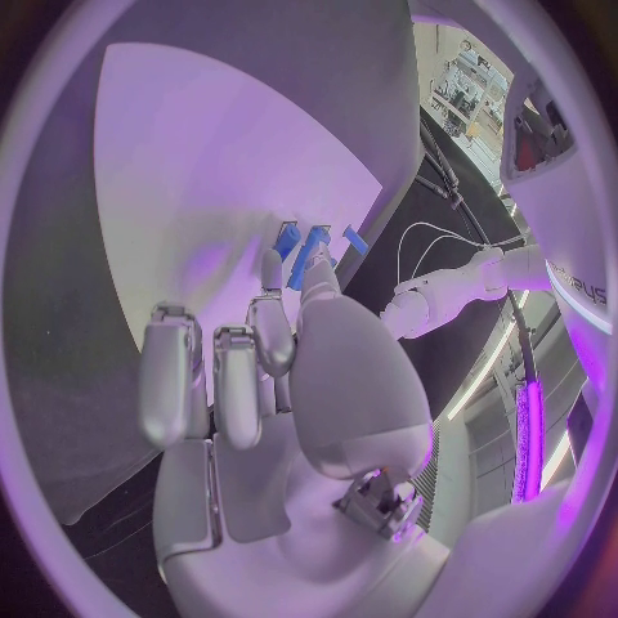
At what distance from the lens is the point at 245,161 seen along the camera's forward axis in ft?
0.270

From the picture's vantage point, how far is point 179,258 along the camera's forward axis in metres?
0.087

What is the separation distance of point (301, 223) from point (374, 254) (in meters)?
0.659

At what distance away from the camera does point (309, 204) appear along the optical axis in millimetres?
158

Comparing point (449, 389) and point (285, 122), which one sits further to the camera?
point (449, 389)

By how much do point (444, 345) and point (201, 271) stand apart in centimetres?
104.9

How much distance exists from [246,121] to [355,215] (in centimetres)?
24.9

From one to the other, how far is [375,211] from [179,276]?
415 millimetres

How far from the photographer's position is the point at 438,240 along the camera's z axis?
22.05 inches

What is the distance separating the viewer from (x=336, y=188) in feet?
0.577

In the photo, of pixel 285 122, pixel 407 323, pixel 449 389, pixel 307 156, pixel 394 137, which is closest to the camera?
pixel 285 122

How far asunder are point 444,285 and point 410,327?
0.126 meters

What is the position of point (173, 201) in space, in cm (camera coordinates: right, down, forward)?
(-6.3, -4.2, 6.5)

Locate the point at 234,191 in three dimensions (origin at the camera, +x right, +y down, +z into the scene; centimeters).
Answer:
(-4.1, -5.7, 9.1)

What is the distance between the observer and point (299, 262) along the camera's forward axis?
0.171 meters

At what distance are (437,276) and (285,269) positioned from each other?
0.372m

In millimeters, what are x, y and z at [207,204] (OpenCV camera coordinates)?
(-53, -47, 82)

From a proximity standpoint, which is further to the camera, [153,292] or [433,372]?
[433,372]

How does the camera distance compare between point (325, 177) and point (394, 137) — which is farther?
point (394, 137)

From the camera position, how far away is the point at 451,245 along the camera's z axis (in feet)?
1.758

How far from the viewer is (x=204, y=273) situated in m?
0.111

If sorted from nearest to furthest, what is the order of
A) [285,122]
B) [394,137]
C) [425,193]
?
[285,122] → [394,137] → [425,193]

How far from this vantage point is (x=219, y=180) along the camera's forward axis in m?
0.078
